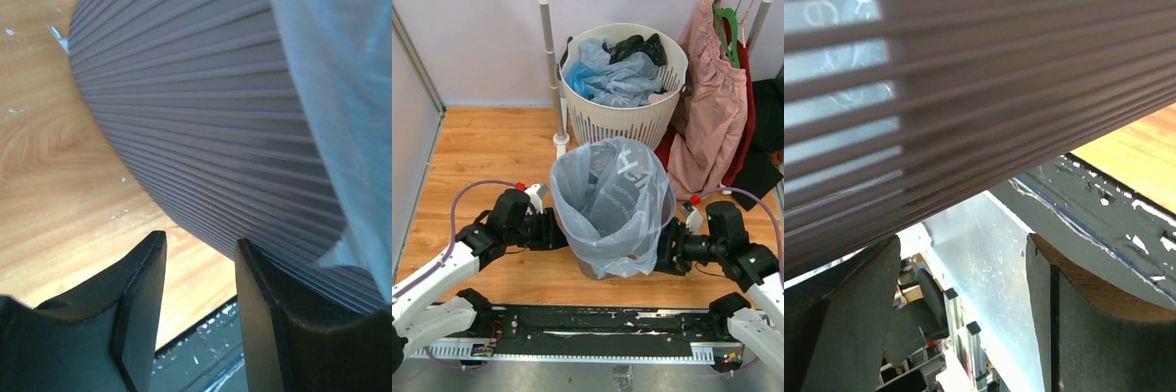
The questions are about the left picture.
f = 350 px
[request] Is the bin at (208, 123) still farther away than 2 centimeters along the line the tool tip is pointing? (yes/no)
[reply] No
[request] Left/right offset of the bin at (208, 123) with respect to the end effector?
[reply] 0.3 centimeters to the right.
